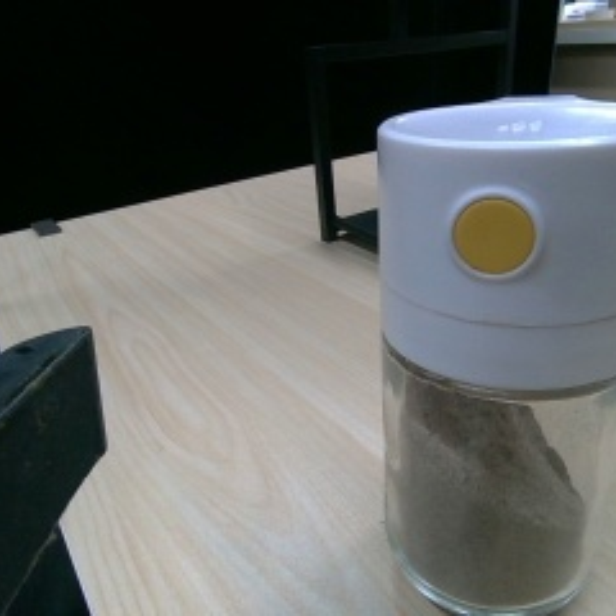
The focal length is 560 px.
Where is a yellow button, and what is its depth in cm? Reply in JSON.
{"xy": [496, 237], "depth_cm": 10.8}
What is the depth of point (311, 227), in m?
0.476
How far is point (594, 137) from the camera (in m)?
0.099
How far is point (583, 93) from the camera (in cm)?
165.6
